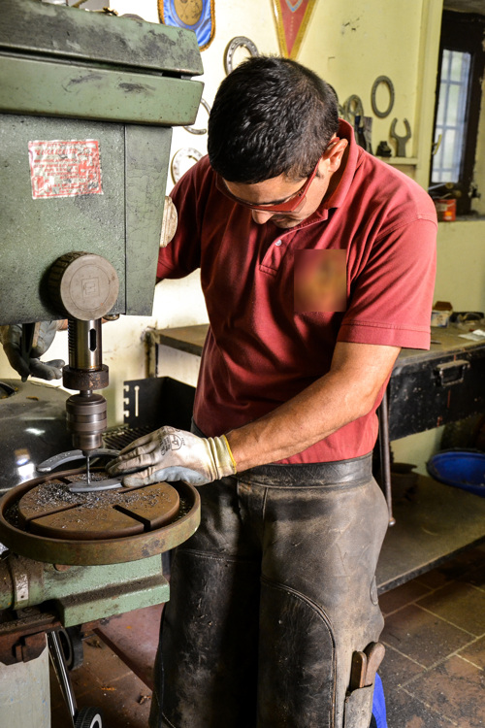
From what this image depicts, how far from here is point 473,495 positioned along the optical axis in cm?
312

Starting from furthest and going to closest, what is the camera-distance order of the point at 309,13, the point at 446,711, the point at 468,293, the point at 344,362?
1. the point at 468,293
2. the point at 309,13
3. the point at 446,711
4. the point at 344,362

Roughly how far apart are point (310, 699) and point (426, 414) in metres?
1.28

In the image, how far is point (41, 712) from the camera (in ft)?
4.10

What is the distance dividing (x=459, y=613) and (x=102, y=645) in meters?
1.31

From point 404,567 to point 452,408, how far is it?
0.60 meters

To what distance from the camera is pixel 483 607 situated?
260 centimetres

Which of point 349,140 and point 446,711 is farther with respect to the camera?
point 446,711

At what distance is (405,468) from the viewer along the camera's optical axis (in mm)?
3205

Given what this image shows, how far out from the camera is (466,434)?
12.8 feet

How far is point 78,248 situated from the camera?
0.87 meters

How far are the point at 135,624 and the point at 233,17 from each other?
2217mm

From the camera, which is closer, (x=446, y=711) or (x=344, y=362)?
(x=344, y=362)

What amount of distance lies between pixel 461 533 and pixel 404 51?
216cm

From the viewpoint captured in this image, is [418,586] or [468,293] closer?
[418,586]

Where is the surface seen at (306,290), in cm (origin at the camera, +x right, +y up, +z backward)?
(12, 14, -132)

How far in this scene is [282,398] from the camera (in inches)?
55.1

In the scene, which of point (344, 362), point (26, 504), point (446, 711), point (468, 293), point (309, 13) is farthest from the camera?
point (468, 293)

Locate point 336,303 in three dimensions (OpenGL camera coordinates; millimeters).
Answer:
(181, 117, -1316)

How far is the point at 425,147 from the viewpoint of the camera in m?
3.29

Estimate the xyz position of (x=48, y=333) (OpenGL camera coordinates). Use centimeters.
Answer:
(-37, 6, -129)

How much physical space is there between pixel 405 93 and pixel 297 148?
234 centimetres

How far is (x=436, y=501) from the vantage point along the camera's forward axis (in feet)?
9.96
